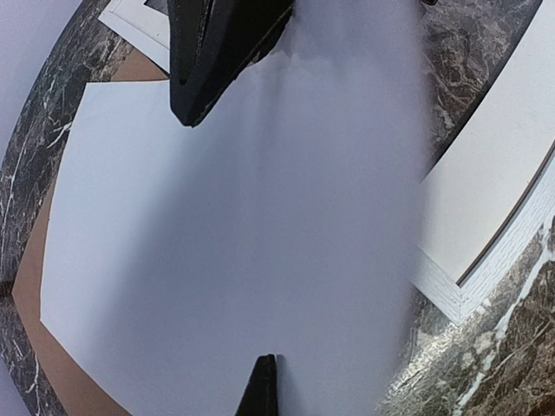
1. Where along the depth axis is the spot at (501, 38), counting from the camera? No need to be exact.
13 cm
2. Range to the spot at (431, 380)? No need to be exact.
13 cm
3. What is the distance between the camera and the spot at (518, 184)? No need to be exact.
12 cm
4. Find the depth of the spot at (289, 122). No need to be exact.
18 cm
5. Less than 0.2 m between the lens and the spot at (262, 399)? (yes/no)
Yes
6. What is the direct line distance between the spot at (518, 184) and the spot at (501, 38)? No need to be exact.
10 cm
